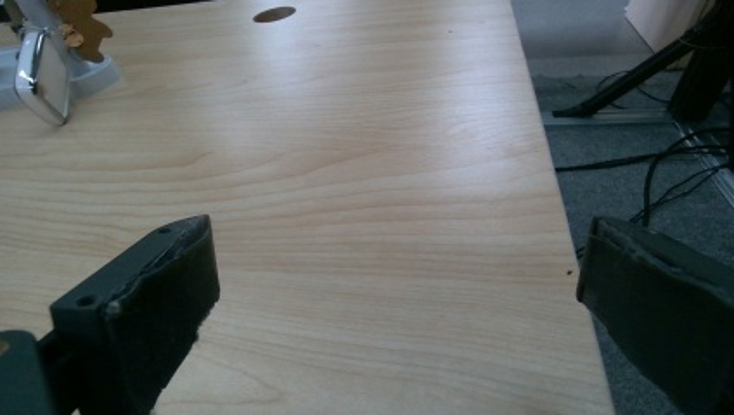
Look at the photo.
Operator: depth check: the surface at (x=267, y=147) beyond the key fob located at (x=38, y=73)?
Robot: no
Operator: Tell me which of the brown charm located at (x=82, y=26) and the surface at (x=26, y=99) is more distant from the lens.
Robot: It would be the brown charm located at (x=82, y=26).
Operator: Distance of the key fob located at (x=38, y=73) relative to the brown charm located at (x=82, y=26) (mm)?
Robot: I'd say 73mm.
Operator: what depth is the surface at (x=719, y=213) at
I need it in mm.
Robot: 961mm.
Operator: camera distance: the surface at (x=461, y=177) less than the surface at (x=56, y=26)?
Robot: yes
